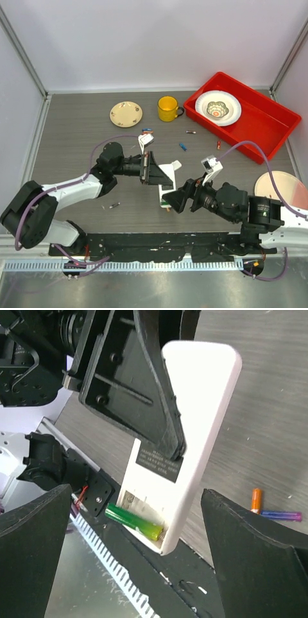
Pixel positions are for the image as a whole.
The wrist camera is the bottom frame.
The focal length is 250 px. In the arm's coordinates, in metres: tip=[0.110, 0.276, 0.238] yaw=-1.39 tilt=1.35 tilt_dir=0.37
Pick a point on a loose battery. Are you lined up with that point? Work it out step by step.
Loose battery: at (256, 501)
Where the gripper would land if lowered vertically: (154, 500)
Offset right in the picture ≈ 0.012 m
Offset up in the picture ≈ 0.037 m
Picture right, in the arm's axes = (cos(yaw), sin(yaw)) = (cos(-1.39), sin(-1.39)) = (0.180, -0.984)
Picture up, in the arm's axes = (-sin(yaw), cos(yaw)) = (0.984, 0.180)
Move = offset right × picture right + offset up × picture up = 0.012 × (0.180, -0.984) + 0.037 × (0.984, 0.180) = (0.039, -0.005) m
New position = tip + move = (0.110, 0.276) + (0.039, -0.005) = (0.149, 0.271) m
Distance to move = √(0.039² + (-0.005)²) = 0.039 m
Lined up (within 0.02 m)? 0.039 ≥ 0.02, so no
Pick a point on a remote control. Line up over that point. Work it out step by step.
Remote control: at (203, 420)
Where the gripper would land if lowered vertically: (154, 500)
Offset right in the picture ≈ 0.046 m
Offset up in the picture ≈ 0.034 m
Picture right, in the arm's axes = (cos(yaw), sin(yaw)) = (cos(-1.39), sin(-1.39)) = (0.180, -0.984)
Picture up, in the arm's axes = (-sin(yaw), cos(yaw)) = (0.984, 0.180)
Move = offset right × picture right + offset up × picture up = 0.046 × (0.180, -0.984) + 0.034 × (0.984, 0.180) = (0.042, -0.039) m
New position = tip + move = (0.110, 0.276) + (0.042, -0.039) = (0.152, 0.237) m
Distance to move = √(0.042² + (-0.039)²) = 0.057 m
Lined up already (within 0.02 m)? 0.057 ≥ 0.02, so no
